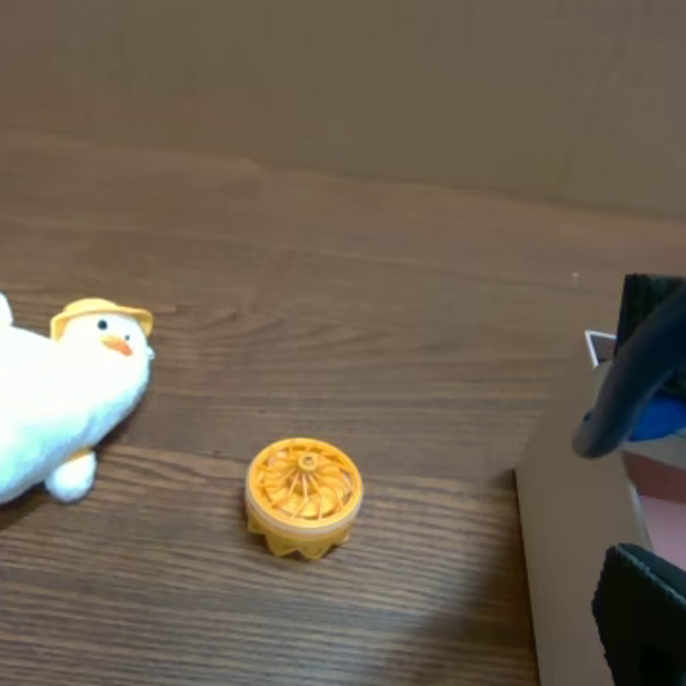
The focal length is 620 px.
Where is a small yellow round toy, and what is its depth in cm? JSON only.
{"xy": [303, 477], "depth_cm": 27.5}
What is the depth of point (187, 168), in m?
0.566
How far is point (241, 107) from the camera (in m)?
0.563
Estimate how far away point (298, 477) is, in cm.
27.5
